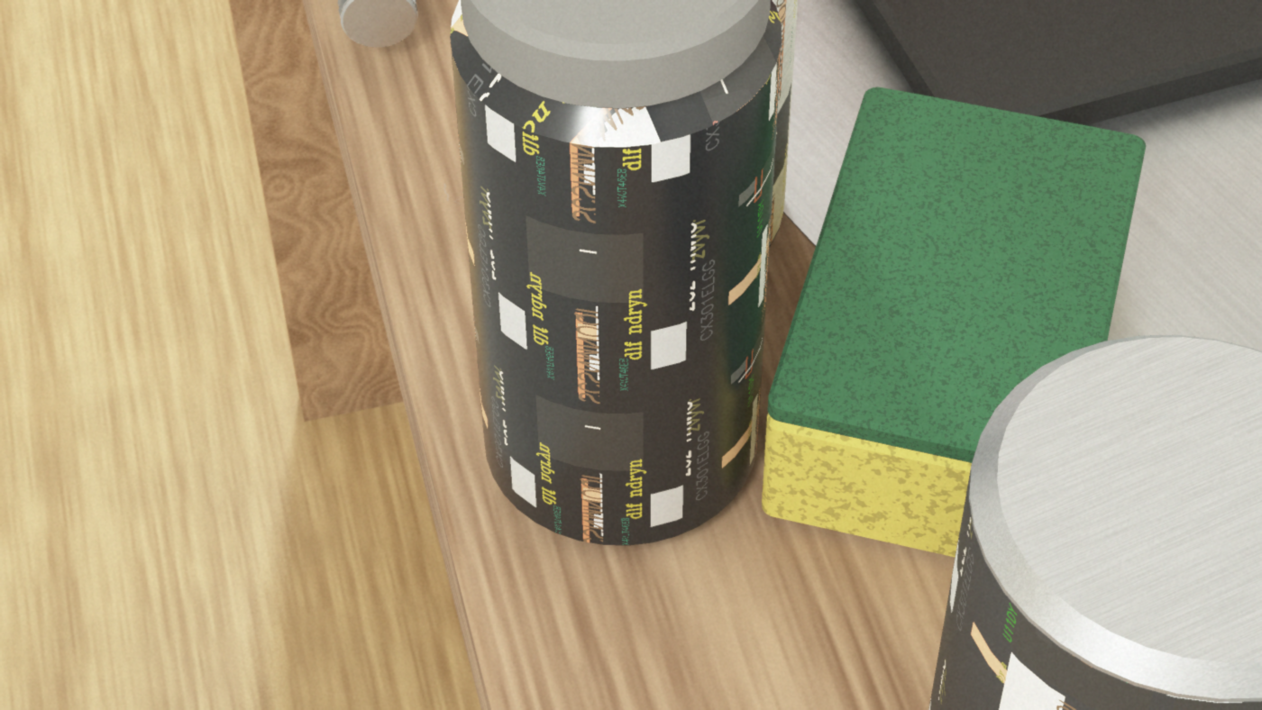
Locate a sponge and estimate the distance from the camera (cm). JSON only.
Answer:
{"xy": [938, 305], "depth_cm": 49.7}

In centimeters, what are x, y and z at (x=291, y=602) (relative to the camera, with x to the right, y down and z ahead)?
(-18.8, 13.7, 129.1)

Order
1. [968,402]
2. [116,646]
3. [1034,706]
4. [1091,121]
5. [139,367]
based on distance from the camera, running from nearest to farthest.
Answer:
[1034,706] < [968,402] < [1091,121] < [116,646] < [139,367]

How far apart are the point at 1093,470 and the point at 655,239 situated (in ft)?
0.31

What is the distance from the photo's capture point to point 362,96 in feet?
1.96

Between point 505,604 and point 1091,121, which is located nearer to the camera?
point 505,604

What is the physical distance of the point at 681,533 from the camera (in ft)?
1.64

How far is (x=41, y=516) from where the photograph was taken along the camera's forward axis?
1331 mm

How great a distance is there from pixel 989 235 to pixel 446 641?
2.644 feet

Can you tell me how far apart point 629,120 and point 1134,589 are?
119mm

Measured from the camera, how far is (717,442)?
48.4 centimetres

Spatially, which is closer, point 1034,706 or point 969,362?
point 1034,706

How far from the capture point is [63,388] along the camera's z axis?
1.39 m

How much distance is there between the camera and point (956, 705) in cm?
40.8

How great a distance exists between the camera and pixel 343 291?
130.1 cm

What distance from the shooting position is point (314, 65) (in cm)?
117.2

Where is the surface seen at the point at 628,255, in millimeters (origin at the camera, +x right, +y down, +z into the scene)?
(0, -18, 430)

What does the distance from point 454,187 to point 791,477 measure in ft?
0.43
